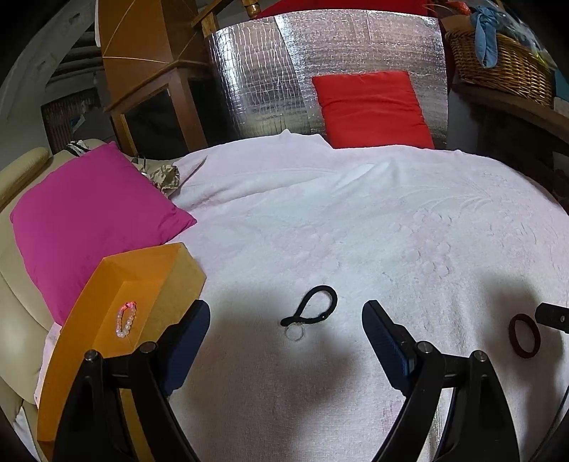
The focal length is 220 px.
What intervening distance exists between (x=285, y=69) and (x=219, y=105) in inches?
13.13

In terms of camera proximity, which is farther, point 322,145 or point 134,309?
point 322,145

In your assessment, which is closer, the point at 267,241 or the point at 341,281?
the point at 341,281

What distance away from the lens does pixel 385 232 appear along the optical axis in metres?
0.269

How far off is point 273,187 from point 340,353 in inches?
14.60

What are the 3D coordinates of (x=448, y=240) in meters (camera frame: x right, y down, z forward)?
(0.217, -0.005, 0.227)

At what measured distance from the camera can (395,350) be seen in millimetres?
71

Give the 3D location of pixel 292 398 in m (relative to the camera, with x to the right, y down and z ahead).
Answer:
(0.007, 0.125, 0.145)

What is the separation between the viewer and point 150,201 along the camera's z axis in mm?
382

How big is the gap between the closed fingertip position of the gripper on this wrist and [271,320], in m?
0.091

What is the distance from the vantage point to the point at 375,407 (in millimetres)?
123

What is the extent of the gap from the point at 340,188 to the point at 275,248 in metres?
0.188

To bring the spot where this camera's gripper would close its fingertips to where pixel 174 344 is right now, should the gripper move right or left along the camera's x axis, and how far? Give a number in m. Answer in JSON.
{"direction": "left", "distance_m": 0.043}

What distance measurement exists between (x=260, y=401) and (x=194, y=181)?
49.9 centimetres

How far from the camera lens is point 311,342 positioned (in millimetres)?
184

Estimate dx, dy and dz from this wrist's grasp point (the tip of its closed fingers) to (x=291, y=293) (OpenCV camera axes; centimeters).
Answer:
(0.9, 1.8, 10.1)

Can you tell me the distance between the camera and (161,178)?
17.35 inches

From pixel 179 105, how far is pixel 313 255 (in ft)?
2.508

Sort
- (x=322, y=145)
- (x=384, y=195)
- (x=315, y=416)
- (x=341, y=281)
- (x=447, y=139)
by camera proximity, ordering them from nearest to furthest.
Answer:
(x=315, y=416), (x=341, y=281), (x=384, y=195), (x=322, y=145), (x=447, y=139)

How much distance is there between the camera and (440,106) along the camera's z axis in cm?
62.8

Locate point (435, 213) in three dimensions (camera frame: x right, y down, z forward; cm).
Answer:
(23.0, -4.6, 27.2)

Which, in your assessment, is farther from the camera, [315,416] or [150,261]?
[150,261]

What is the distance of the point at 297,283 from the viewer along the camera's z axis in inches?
9.43

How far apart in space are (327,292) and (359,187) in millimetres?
241

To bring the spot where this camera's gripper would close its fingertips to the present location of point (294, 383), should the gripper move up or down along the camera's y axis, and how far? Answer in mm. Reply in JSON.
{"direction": "down", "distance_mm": 81}

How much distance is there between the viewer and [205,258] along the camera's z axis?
31.1 centimetres

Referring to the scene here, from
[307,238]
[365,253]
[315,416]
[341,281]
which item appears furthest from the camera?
[307,238]
